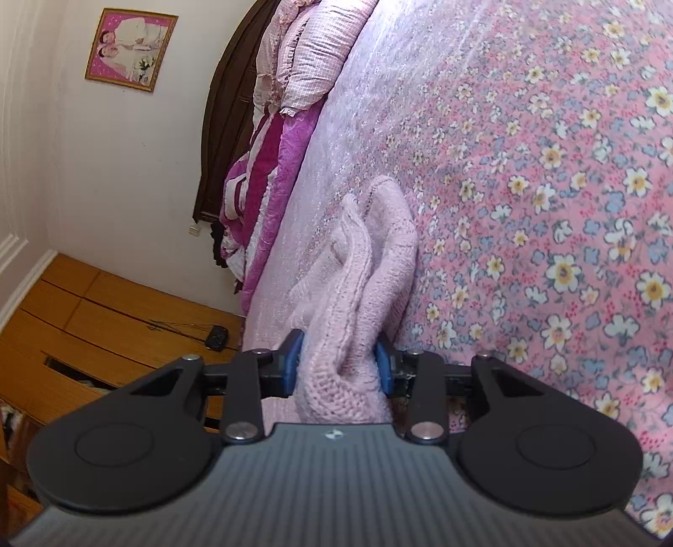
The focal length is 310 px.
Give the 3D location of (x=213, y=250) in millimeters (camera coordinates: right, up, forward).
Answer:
(-1007, 100, 2454)

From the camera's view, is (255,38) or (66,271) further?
(66,271)

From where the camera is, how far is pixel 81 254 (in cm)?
234.3

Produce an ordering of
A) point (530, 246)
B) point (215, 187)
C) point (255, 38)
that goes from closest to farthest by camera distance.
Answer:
point (530, 246) → point (255, 38) → point (215, 187)

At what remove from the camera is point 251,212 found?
170.2 centimetres

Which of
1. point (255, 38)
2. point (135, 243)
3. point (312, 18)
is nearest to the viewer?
point (312, 18)

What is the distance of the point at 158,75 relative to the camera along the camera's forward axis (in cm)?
160.0

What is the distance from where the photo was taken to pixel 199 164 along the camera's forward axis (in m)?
2.022

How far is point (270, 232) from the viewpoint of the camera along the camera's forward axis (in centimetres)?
122.2

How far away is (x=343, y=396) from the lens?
0.339 ft

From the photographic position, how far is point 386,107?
27.0cm

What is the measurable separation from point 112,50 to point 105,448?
2542mm

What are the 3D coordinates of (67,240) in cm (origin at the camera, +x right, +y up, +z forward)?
(-261.0, 20.8, 222.2)

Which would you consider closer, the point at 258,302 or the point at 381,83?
the point at 381,83

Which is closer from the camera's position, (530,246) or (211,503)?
(211,503)

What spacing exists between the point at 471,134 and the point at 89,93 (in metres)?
2.638

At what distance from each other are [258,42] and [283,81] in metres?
0.945

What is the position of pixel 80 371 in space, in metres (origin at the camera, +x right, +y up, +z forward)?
(-1.880, -0.805, 1.637)

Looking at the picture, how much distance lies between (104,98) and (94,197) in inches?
33.83

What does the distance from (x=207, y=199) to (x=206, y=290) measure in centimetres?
95.8

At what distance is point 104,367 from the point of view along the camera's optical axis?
1.826m

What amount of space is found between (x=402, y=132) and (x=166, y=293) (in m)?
3.029

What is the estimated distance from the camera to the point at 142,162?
6.391ft
